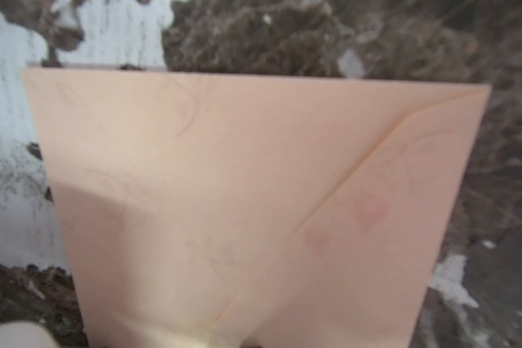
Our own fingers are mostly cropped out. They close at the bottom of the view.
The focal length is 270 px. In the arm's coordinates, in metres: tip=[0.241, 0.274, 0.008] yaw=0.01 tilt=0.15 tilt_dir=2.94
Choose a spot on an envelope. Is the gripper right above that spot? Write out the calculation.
Envelope: pixel (253, 201)
Where the gripper would land: (246, 341)
Gap right in the picture: about 0.002 m
Gap up in the picture: about 0.051 m
Picture right, in the arm's axes = (cos(yaw), sin(yaw)) = (cos(0.01), sin(0.01)) = (1.000, 0.010)
Picture up, in the arm's axes = (-sin(yaw), cos(yaw)) = (-0.010, 1.000)
Move = gap right * picture right + gap up * picture up = 0.002 * (1.000, 0.010) + 0.051 * (-0.010, 1.000) = (0.001, 0.051) m
New position = tip + move = (0.241, 0.274) + (0.001, 0.051) = (0.242, 0.325) m
Length of the move = sqrt(0.001^2 + 0.051^2) = 0.051 m
Lined up (within 0.02 m)? 0.051 >= 0.02, so no
